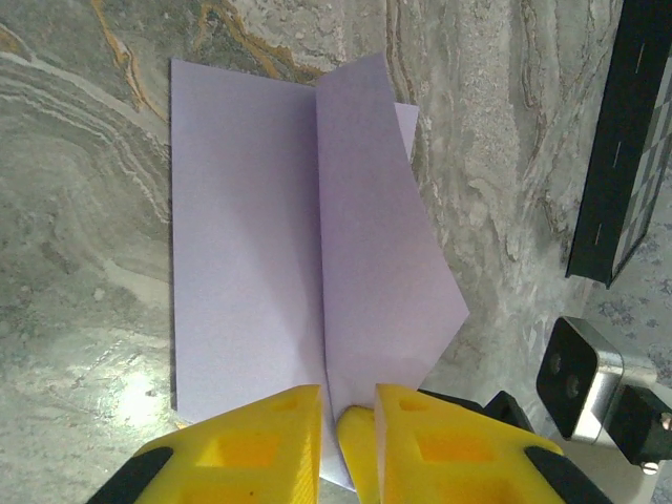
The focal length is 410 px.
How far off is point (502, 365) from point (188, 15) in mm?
359

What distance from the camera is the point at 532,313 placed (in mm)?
393

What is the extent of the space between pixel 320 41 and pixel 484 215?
0.161 metres

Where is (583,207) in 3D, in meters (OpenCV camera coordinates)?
(0.243, -0.045, 0.410)

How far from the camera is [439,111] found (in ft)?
0.608

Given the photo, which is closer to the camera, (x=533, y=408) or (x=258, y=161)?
(x=258, y=161)

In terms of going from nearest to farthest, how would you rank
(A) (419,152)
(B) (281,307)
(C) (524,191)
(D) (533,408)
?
(B) (281,307) < (A) (419,152) < (C) (524,191) < (D) (533,408)

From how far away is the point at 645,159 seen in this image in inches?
15.12

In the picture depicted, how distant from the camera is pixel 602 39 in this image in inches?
12.85

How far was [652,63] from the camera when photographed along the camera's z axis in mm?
342

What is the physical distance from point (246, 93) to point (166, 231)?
4.3cm

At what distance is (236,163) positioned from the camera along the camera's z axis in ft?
0.384

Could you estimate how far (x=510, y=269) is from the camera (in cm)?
31.3

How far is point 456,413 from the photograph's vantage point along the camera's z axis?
75mm

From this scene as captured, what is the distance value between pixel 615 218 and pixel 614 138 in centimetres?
7.7

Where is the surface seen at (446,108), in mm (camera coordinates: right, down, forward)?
(49, -66, 189)

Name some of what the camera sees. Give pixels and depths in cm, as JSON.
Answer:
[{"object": "paper", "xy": [263, 263], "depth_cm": 13.4}]

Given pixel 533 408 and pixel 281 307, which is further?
pixel 533 408
